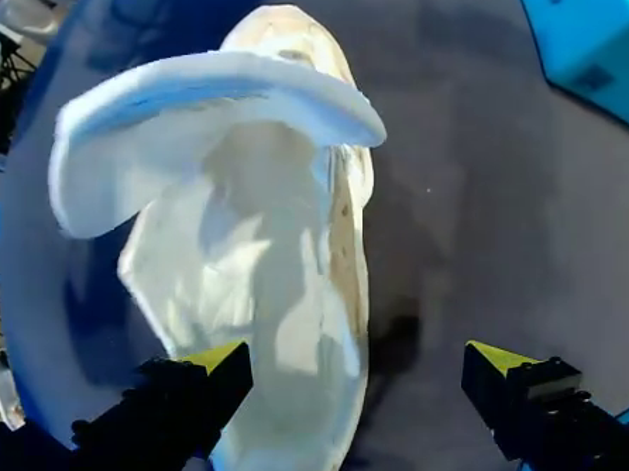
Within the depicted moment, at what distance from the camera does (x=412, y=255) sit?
199 mm

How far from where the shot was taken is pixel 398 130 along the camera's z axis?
204mm

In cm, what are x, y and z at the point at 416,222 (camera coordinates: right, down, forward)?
(7.2, -1.0, 20.0)

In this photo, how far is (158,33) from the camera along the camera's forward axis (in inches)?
8.48

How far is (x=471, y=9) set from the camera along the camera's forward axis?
0.210 m

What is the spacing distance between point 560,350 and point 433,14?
13.61 inches

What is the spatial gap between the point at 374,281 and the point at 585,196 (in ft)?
0.758

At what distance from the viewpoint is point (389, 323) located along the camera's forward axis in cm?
19.7

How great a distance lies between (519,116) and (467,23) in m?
0.111

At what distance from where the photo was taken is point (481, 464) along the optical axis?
18.6cm

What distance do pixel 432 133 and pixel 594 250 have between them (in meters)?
0.206

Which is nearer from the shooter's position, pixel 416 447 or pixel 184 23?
pixel 416 447

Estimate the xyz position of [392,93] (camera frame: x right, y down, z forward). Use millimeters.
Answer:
(57, -110, 206)

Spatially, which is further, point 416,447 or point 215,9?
point 215,9

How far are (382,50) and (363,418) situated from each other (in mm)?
296

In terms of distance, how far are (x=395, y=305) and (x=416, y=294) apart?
1.7cm

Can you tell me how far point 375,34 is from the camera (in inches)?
8.23

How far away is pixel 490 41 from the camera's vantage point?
20.7 cm

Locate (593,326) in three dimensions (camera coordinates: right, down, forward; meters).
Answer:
(0.276, 0.094, 0.189)

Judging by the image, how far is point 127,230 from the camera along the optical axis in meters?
0.205
